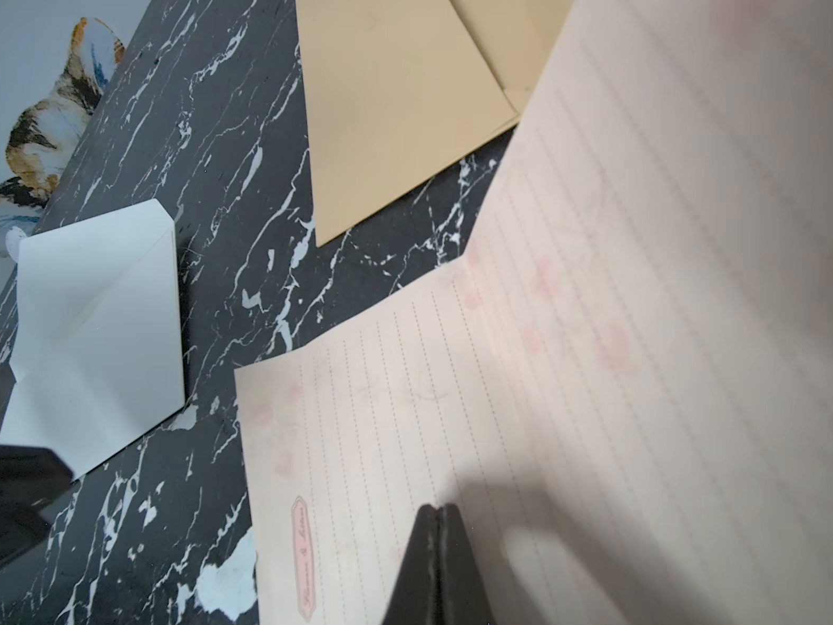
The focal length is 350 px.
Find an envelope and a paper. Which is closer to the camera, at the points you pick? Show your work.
Envelope: at (96, 359), depth ≈ 22.4 cm
Paper: at (654, 233), depth ≈ 5.5 cm
Comparison: 5.5 < 22.4
Closer: paper
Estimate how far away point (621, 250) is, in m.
0.060
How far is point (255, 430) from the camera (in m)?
0.147
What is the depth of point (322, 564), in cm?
11.6
